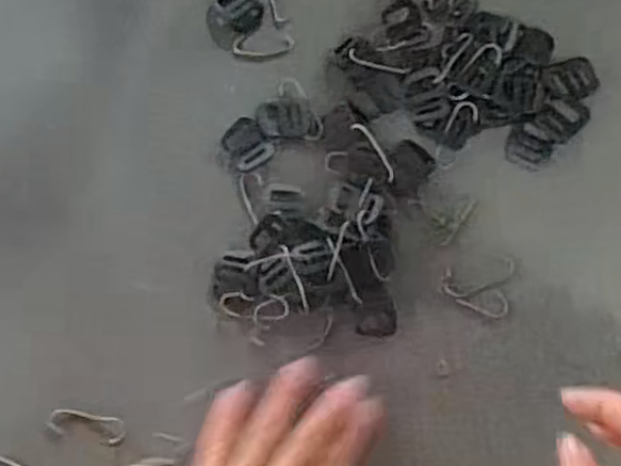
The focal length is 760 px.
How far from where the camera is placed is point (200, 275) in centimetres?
45.3

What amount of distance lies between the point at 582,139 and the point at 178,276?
0.26 meters

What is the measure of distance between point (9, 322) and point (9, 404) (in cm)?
4.7

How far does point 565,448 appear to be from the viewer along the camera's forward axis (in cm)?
36.9

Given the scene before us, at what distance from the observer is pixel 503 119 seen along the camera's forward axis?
477 millimetres

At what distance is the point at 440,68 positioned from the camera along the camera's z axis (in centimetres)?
47.6

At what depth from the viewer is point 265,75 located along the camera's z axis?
483mm

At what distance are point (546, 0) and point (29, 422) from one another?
41.0 cm

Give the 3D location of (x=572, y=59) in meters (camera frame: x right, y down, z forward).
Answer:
(0.166, -0.110, 0.490)

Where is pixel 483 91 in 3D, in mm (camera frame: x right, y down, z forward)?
(106, -88, 476)

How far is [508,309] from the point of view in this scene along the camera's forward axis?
1.500ft

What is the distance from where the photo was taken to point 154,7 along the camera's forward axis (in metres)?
0.49

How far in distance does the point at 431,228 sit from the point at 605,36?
170mm

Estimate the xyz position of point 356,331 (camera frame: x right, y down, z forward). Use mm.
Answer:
(26, 57, 445)

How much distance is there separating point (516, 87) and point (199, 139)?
0.20 m

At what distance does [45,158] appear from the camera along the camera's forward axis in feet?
1.54

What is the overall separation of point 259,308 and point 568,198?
0.651ft

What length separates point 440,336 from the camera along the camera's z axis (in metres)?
0.45
